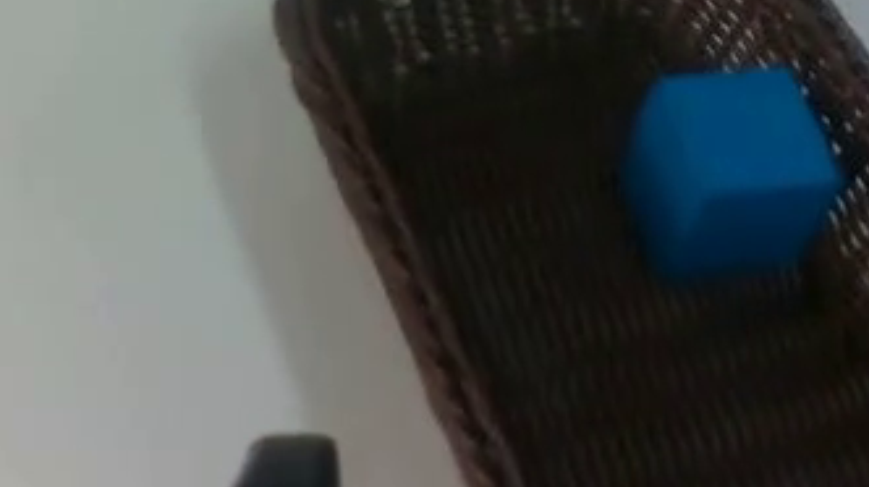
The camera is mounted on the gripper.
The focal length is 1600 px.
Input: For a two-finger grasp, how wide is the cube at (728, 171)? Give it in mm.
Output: Approximately 77 millimetres.
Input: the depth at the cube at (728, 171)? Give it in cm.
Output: Depth: 51.5 centimetres.
